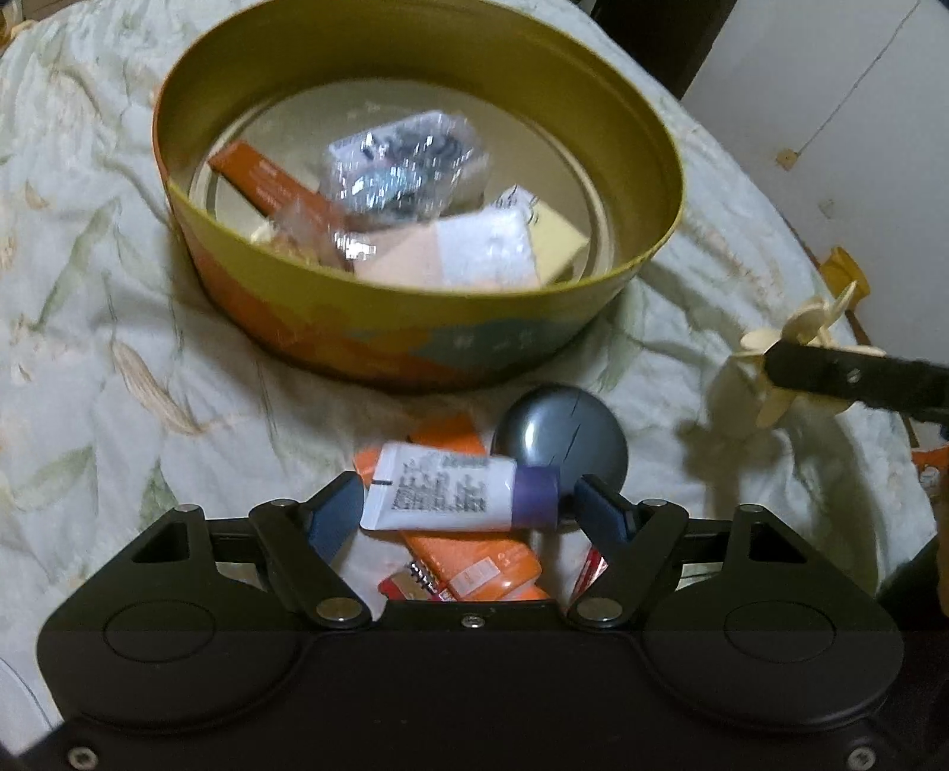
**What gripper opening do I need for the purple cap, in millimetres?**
16 millimeters.

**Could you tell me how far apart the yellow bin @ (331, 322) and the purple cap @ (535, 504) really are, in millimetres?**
92 millimeters.

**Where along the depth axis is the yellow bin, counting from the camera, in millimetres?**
142 millimeters.

